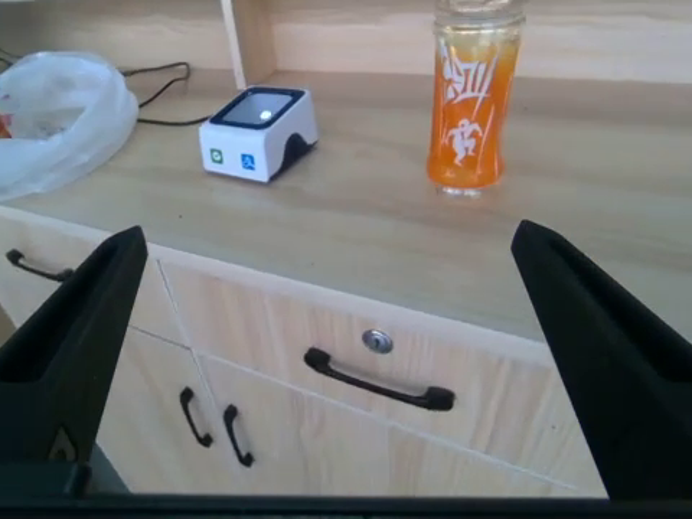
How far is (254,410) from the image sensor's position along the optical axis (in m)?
0.524

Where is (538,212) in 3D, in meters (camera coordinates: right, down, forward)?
(0.163, -0.040, 0.421)

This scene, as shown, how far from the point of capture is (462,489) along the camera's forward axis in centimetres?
44.5

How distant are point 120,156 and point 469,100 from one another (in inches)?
17.38

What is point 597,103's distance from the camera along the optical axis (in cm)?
58.8

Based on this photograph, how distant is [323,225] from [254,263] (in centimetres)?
7.5

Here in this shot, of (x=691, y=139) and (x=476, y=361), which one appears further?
(x=691, y=139)

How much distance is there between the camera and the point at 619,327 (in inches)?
3.57

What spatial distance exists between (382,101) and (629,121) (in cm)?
28.5

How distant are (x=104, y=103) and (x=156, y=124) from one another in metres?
0.083

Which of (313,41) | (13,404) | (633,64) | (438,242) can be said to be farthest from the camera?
(313,41)

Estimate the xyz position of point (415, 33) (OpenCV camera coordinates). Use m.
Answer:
(0.097, -0.317, 0.676)

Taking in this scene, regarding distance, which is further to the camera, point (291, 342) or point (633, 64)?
point (633, 64)

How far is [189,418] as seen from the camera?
589 mm

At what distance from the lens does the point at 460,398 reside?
0.369m

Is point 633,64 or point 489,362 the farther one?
point 633,64

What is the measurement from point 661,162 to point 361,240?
300 millimetres

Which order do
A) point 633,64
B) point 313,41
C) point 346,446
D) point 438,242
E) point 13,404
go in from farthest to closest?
point 313,41, point 633,64, point 346,446, point 438,242, point 13,404

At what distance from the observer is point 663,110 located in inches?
22.08

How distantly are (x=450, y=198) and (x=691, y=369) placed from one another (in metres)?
0.378

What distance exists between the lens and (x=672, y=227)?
0.397 meters

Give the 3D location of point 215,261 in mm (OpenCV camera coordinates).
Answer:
(-112, 2, 397)

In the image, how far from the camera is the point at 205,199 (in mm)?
482
